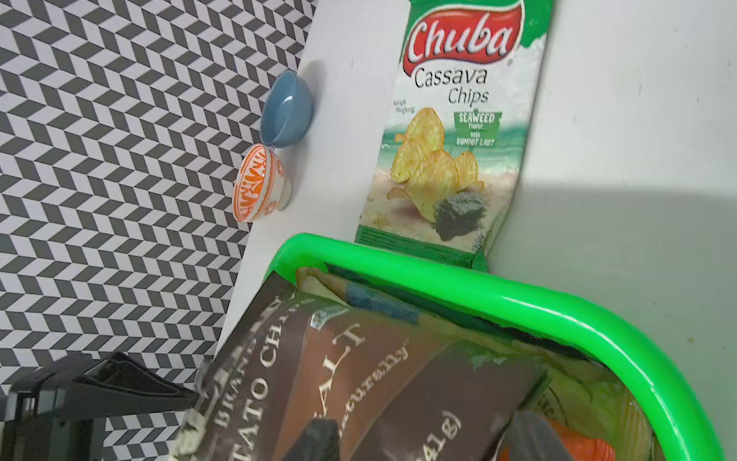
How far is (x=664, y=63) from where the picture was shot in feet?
0.778

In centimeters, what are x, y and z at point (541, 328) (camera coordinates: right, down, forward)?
(7.6, 4.0, 17.5)

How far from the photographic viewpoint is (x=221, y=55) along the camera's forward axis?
2.228 ft

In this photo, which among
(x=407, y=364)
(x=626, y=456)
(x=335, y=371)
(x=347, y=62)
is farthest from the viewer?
(x=347, y=62)

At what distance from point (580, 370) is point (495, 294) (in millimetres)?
50

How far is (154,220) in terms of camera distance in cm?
67.9

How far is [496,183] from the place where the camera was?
12.32 inches

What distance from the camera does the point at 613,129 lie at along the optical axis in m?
0.254

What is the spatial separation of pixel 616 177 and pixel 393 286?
0.159 m

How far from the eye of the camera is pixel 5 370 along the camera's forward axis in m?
0.620

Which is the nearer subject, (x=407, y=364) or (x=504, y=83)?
(x=407, y=364)

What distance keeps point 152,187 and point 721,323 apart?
710 millimetres

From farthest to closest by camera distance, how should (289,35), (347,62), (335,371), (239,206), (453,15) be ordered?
1. (289,35)
2. (239,206)
3. (347,62)
4. (453,15)
5. (335,371)

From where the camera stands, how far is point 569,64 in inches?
11.33

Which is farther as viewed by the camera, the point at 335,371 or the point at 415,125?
the point at 415,125

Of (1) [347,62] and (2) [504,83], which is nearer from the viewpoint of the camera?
(2) [504,83]

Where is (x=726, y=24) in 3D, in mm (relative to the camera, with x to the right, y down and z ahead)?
(210, -113, 214)

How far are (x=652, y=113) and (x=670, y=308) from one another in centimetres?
11.2

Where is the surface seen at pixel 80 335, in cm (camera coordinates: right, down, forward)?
(-43.5, 14.6, 66.0)

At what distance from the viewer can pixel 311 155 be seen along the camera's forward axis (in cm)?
56.5

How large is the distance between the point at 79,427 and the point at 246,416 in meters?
0.129

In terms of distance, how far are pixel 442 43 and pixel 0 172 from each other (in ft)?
1.960

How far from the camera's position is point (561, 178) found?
0.276 meters
